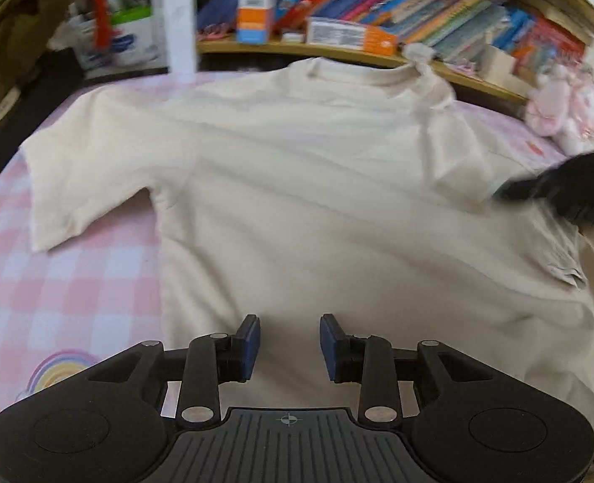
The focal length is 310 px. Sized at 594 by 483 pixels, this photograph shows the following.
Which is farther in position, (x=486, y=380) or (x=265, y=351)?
(x=265, y=351)

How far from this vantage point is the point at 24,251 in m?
0.178

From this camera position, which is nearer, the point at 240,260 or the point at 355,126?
the point at 240,260

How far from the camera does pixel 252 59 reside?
1.395 ft

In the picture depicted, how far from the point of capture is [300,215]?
0.209 meters

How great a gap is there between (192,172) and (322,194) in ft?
0.336

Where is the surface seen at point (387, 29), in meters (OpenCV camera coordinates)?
(0.147, -0.341, 0.405)

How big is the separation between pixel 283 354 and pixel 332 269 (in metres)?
0.060

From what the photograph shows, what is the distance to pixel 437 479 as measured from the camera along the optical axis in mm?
39

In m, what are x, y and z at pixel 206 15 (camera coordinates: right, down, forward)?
(-0.141, -0.361, 0.387)

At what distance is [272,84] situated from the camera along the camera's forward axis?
0.361 meters

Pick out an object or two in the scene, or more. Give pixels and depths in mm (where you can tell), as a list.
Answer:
- pink checked bed cover [38, 277]: 168 mm
- wooden shelf [331, 53]: 407 mm
- cream short-sleeved T-shirt [298, 176]: 243 mm
- white post [181, 13]: 321 mm
- pink plush toy [562, 105]

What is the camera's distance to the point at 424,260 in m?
0.192

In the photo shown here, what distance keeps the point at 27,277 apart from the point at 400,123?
0.393 meters

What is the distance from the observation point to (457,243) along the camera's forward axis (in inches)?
8.51

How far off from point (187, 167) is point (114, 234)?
0.078 meters

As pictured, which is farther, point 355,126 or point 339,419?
point 355,126

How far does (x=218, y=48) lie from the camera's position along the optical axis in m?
0.389
